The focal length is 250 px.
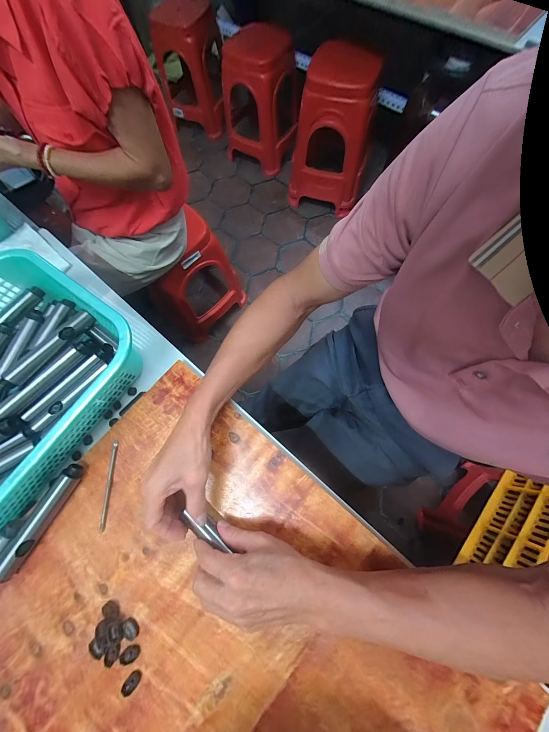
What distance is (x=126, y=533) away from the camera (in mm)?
348

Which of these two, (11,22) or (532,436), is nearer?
(532,436)

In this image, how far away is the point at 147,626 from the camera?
0.316 meters

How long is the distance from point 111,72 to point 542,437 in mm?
703

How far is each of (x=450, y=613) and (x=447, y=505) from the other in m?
0.750

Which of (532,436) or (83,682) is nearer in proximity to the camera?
(532,436)

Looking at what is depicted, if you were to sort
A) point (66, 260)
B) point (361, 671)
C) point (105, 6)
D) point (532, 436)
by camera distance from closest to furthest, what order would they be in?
1. point (532, 436)
2. point (361, 671)
3. point (105, 6)
4. point (66, 260)

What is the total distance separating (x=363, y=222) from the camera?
10.96 inches

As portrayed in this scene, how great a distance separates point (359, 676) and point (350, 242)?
499 millimetres

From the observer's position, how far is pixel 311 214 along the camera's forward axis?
130.7cm

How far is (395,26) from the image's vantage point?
33.39 inches

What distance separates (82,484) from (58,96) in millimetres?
583

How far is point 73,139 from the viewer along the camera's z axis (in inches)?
17.43

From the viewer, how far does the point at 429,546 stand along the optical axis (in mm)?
857

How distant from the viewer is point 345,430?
0.520 metres

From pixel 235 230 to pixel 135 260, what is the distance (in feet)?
2.680

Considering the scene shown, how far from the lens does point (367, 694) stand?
287 millimetres

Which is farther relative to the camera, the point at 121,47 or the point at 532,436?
the point at 121,47

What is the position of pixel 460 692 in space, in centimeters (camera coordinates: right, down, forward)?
(20.7, 36.2, 28.2)

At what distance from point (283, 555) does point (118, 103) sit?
0.672 metres

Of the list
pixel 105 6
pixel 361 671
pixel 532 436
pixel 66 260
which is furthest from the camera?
pixel 66 260

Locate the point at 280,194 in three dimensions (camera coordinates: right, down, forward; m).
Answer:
(0.032, -0.909, 1.343)

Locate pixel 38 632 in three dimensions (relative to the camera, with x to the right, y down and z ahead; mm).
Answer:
(-298, 336, 320)
